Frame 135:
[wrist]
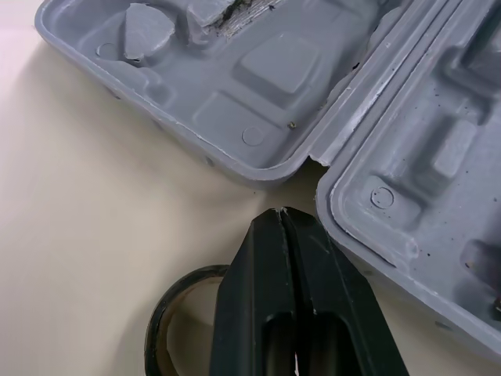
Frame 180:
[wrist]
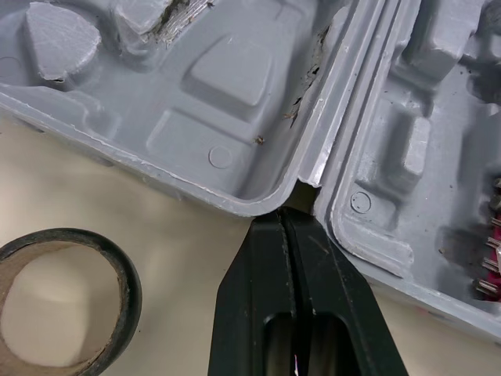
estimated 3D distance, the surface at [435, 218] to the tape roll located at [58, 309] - 0.128 metres.
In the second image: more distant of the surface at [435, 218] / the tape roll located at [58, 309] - The surface at [435, 218].
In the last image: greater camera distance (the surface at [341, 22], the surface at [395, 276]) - The surface at [341, 22].
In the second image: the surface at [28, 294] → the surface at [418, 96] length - 0.159 metres.
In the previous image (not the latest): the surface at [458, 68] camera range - 0.111 metres.
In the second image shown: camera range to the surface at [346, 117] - 0.093 metres.
